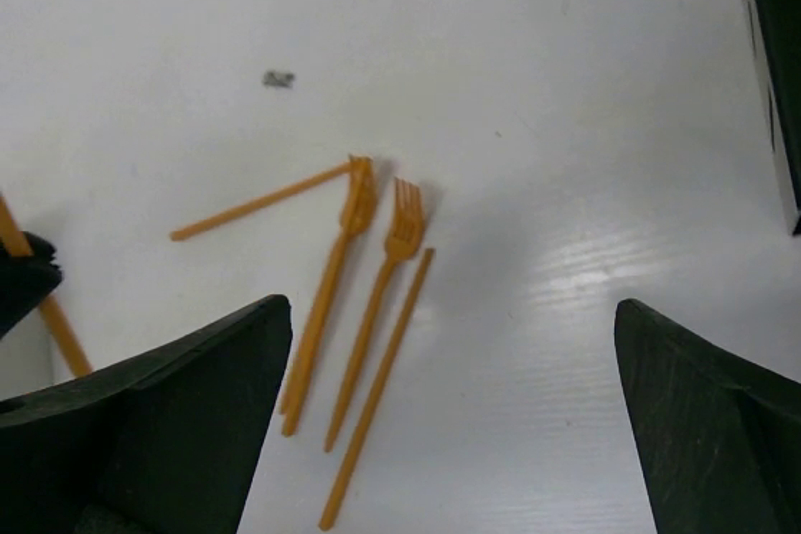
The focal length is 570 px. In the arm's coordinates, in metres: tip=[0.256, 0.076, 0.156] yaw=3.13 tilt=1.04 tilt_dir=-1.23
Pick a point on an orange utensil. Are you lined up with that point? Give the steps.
Orange utensil: at (349, 464)
Where the gripper would land if lowered vertically: (609, 298)
Gap right in the picture ≈ -0.159 m
Gap up in the picture ≈ -0.103 m
Picture right, in the arm's axes = (cos(yaw), sin(yaw)) = (cos(3.13), sin(3.13)) = (-1.000, 0.012)
Picture up, in the arm's axes = (-sin(yaw), cos(yaw)) = (-0.012, -1.000)
Move = gap right * picture right + gap up * picture up = -0.159 * (-1.000, 0.012) + (-0.103) * (-0.012, -1.000) = (0.160, 0.101) m
New position = tip + move = (0.256, 0.076) + (0.160, 0.101) = (0.416, 0.177) m
Distance to move = sqrt(0.160^2 + 0.101^2) = 0.189 m
Lined up (within 0.02 m)? 0.189 >= 0.02, so no
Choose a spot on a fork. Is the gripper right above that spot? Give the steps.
Fork: at (359, 210)
Where the gripper would land if lowered vertically: (609, 298)
Gap right in the picture ≈ -0.149 m
Gap up in the picture ≈ 0.049 m
Picture right, in the arm's axes = (cos(yaw), sin(yaw)) = (cos(3.13), sin(3.13)) = (-1.000, 0.012)
Picture up, in the arm's axes = (-sin(yaw), cos(yaw)) = (-0.012, -1.000)
Move = gap right * picture right + gap up * picture up = -0.149 * (-1.000, 0.012) + 0.049 * (-0.012, -1.000) = (0.148, -0.051) m
New position = tip + move = (0.256, 0.076) + (0.148, -0.051) = (0.404, 0.025) m
Distance to move = sqrt(0.148^2 + (-0.051)^2) = 0.157 m
Lined up (within 0.02 m)? 0.157 >= 0.02, so no
